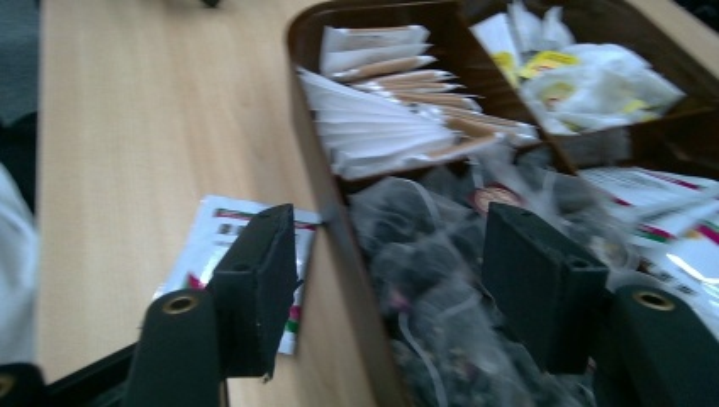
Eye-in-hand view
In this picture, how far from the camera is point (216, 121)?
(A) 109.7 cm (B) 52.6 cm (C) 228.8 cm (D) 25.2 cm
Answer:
(D) 25.2 cm
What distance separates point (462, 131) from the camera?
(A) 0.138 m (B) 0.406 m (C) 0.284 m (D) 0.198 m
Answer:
(D) 0.198 m
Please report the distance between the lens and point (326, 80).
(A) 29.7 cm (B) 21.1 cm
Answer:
(B) 21.1 cm
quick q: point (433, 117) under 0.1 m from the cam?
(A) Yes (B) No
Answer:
(B) No
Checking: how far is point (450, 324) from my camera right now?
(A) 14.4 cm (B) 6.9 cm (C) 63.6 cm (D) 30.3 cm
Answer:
(A) 14.4 cm
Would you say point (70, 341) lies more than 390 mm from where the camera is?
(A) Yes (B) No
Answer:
(B) No
